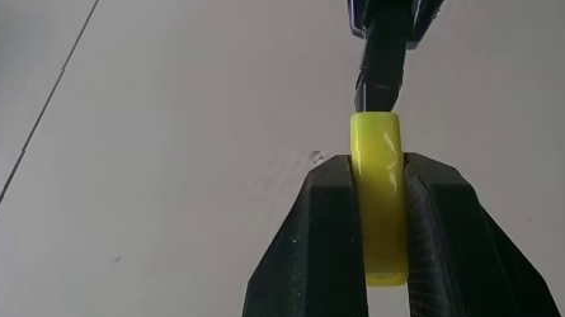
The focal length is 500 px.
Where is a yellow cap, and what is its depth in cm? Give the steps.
Position in the image: (377, 162)
Opposite edges: (372, 112), (391, 285)
Size in pixels = sqrt((391 - 372)**2 + (285 - 112)**2) = 174 px
Physical size ~ 3.4 cm
Depth = focal length * physical size / size in pixels = 500 * 3.4 / 174 = 9.8 cm
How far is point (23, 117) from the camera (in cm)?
29.0
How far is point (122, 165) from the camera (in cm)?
25.9
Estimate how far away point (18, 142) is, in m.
0.28
